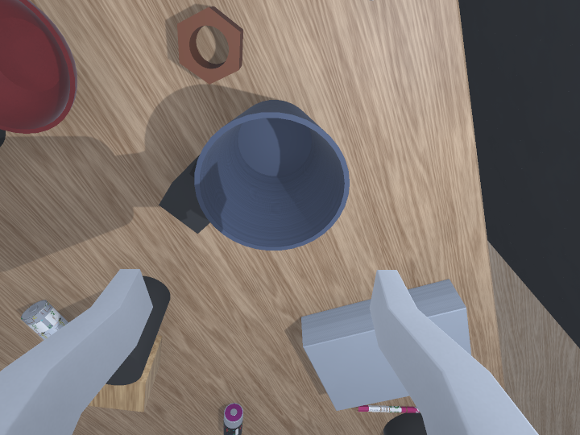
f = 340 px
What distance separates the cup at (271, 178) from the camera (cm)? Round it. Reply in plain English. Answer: I'd say 28 centimeters.
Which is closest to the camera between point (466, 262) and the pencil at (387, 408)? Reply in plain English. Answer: Point (466, 262) is the nearer one.
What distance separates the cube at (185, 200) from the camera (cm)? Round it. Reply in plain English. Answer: Looks like 26 centimeters.
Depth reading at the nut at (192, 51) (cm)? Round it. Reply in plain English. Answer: 22 centimeters, roughly.
